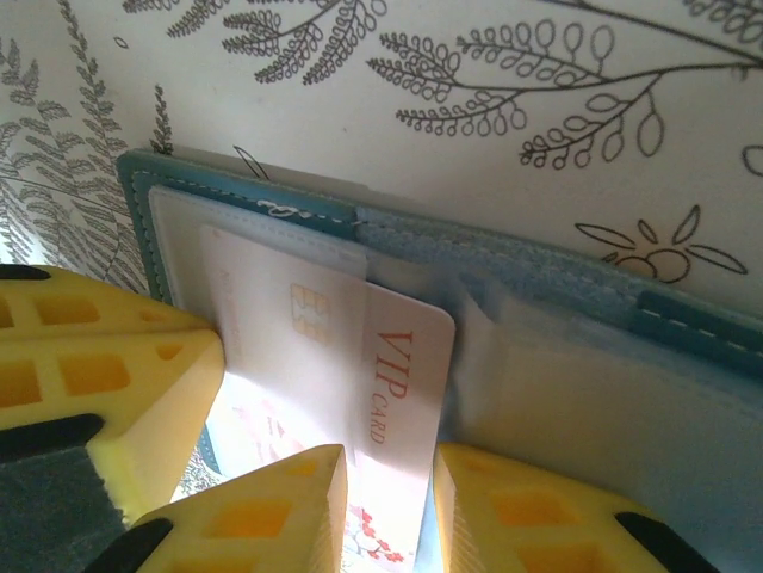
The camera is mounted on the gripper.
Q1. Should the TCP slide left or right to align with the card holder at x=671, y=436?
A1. Right, that's it.

